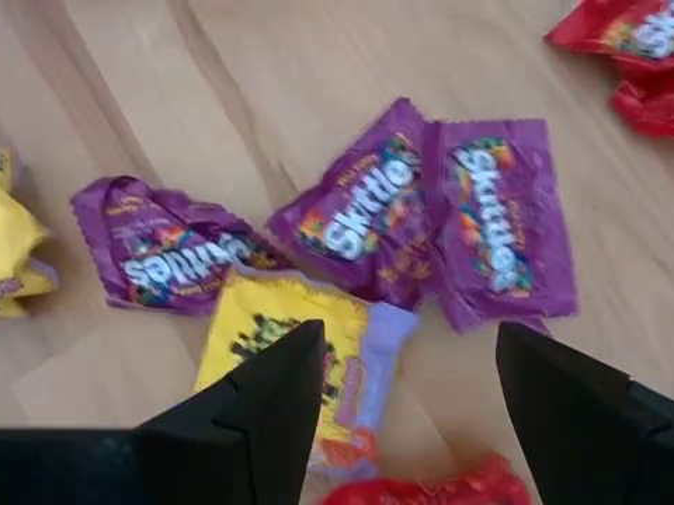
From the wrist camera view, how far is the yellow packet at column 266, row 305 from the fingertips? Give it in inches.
2.9 in
